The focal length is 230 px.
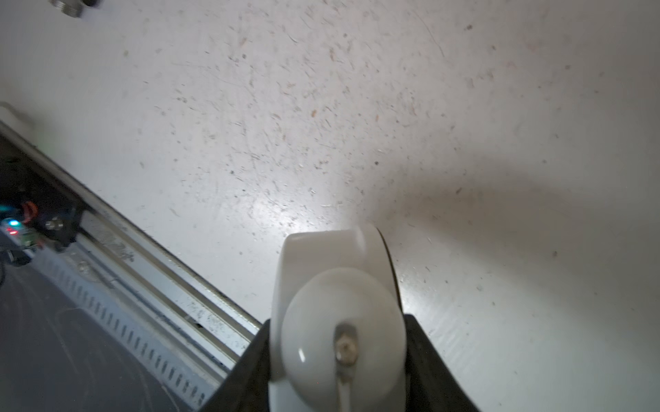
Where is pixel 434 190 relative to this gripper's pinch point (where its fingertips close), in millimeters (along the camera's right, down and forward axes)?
(78, -59, 90)

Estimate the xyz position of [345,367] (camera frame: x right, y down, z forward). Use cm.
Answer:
(0.3, 4.5, 6.8)

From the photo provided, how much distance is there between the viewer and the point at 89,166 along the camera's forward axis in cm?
27.3

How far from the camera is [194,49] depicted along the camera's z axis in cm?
22.8

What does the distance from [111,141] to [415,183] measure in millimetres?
332

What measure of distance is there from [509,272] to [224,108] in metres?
0.28

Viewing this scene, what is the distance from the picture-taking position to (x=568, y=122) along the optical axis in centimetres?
16.1

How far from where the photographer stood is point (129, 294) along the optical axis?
265mm

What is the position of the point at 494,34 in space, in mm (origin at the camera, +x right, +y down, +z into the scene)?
(116, -114, 168)

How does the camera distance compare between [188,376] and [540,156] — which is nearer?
[540,156]

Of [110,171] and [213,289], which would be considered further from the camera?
[110,171]

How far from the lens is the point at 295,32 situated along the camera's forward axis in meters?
0.20

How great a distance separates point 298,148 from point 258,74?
0.247 feet

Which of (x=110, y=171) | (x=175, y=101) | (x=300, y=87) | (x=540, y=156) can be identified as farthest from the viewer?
(x=110, y=171)

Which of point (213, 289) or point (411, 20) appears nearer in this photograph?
point (411, 20)

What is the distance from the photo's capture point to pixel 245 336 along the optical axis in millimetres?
237

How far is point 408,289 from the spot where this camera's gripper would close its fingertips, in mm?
118

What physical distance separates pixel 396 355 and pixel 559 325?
0.599 feet

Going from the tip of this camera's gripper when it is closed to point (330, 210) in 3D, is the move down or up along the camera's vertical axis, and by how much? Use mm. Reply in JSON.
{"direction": "up", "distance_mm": 44}

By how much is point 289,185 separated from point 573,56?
0.747ft

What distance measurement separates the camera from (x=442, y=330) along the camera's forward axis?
0.626 feet

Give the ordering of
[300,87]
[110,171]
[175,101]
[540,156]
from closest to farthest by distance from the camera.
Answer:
[540,156] < [300,87] < [175,101] < [110,171]

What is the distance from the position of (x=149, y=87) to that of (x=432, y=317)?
34.9cm

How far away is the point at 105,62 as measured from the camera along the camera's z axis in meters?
0.26

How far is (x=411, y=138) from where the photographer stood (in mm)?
186

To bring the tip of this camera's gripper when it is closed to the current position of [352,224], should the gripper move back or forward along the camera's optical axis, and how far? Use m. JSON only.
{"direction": "forward", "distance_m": 0.107}

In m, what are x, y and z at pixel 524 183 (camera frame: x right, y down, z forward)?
(0.139, -0.012, 0.170)
